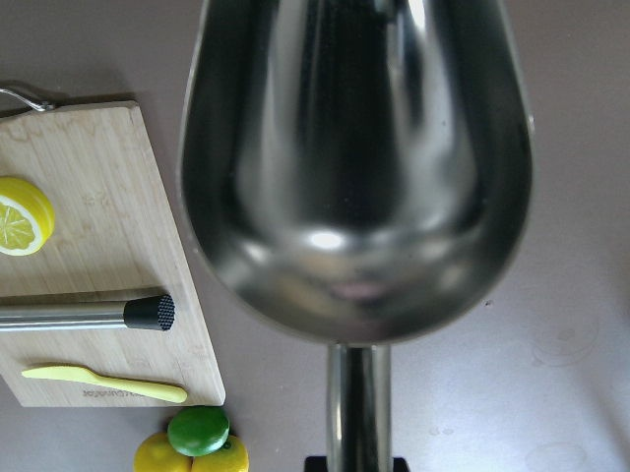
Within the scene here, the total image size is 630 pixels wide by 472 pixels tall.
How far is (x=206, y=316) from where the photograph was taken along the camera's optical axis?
1.468 ft

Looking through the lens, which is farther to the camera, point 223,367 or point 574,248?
point 223,367

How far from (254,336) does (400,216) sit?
35.3cm

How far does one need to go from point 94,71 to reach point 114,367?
0.296 m

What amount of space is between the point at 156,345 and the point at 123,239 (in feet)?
0.409

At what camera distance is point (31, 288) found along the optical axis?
0.418 metres

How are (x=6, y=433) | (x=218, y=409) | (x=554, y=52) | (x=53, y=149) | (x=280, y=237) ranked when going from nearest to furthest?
(x=280, y=237) → (x=554, y=52) → (x=53, y=149) → (x=218, y=409) → (x=6, y=433)

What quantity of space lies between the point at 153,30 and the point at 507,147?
261mm

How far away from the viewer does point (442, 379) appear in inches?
18.65

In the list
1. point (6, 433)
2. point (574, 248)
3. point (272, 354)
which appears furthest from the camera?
point (6, 433)

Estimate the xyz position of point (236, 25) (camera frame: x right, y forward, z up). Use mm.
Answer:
(-25, 146, 67)

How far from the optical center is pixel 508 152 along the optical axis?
15.1cm

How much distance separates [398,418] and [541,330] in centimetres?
18.7

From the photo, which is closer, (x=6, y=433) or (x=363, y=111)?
(x=363, y=111)

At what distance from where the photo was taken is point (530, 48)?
0.991 feet

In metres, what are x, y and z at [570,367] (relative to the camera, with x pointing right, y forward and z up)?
(0.254, 0.454, -0.133)

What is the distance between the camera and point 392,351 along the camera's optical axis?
45.7cm

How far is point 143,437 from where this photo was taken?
55.7 cm

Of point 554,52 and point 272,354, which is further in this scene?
point 272,354

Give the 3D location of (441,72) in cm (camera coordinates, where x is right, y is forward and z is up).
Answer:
(4.0, 14.7, 5.3)

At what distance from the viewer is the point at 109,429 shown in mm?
554

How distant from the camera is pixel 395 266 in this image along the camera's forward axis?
0.130 meters

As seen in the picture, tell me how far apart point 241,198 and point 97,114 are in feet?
0.805
